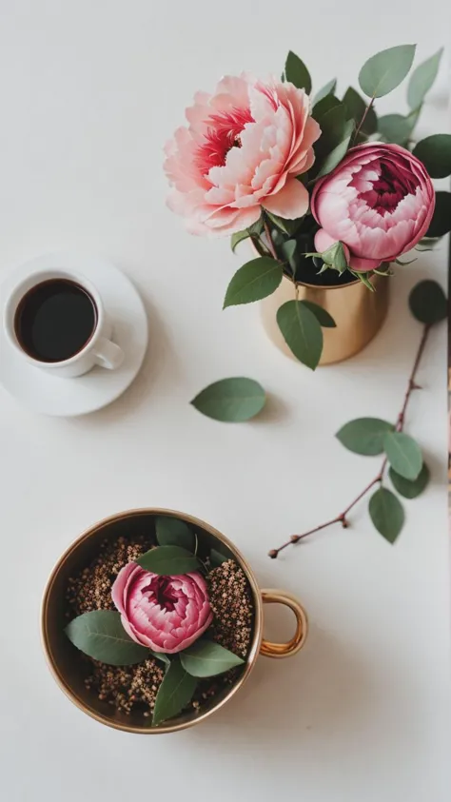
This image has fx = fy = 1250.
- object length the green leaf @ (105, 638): 5 cm
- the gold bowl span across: 15 cm
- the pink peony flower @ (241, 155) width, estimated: 10 cm
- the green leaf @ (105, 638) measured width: 3 cm
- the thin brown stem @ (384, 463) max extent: 19 cm
